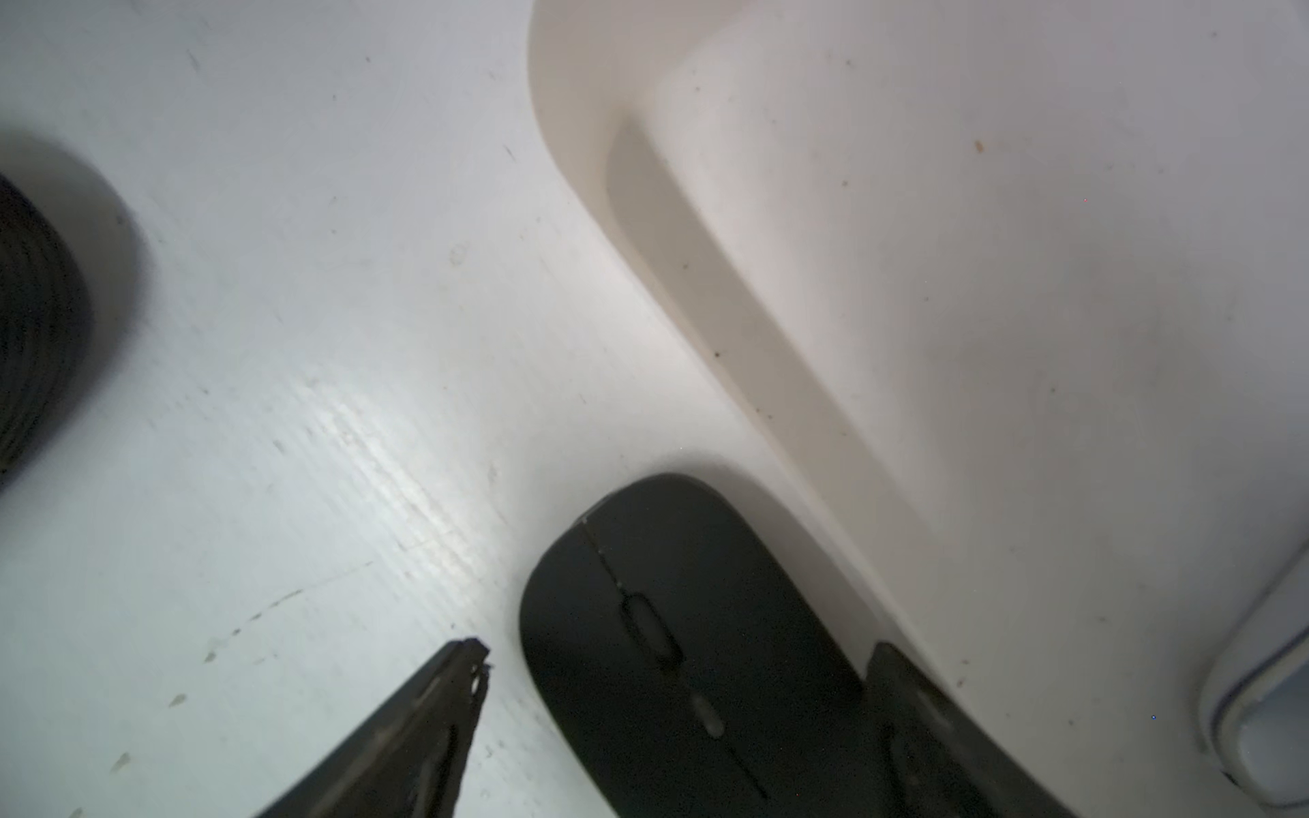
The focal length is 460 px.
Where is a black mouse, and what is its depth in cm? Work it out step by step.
Pixel: (697, 683)
Edge pixels: (585, 766), (811, 611)
Apparent size = sqrt((811 - 585)^2 + (766 - 611)^2) = 274 px
Actual size: about 5.7 cm
Distance = focal length * actual size / apparent size = 460 * 5.7 / 274 = 9.6 cm
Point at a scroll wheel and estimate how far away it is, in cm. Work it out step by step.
Pixel: (643, 620)
Edge pixels: (625, 597), (675, 669)
Apparent size = sqrt((675 - 625)^2 + (669 - 597)^2) = 88 px
Actual size: about 1.7 cm
Distance = focal length * actual size / apparent size = 460 * 1.7 / 88 = 8.9 cm
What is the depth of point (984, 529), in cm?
11.7
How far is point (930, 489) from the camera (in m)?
0.115
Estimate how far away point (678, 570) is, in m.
0.097
